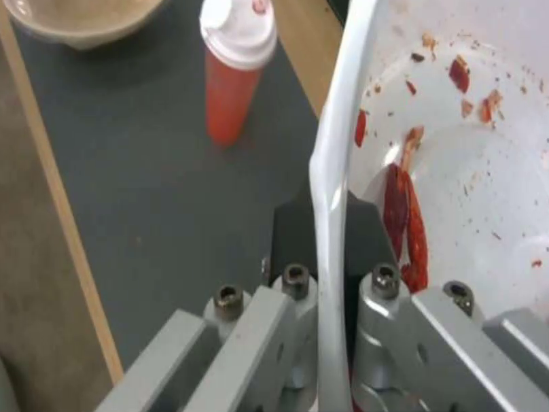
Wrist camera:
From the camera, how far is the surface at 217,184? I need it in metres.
0.517 m.
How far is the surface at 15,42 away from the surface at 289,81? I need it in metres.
0.422 m.
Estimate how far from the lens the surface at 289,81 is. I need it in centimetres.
60.5 cm.
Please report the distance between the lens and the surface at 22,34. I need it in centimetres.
49.9 cm.
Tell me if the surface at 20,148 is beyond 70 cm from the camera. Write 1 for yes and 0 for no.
1
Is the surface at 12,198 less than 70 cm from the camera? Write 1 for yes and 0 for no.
0
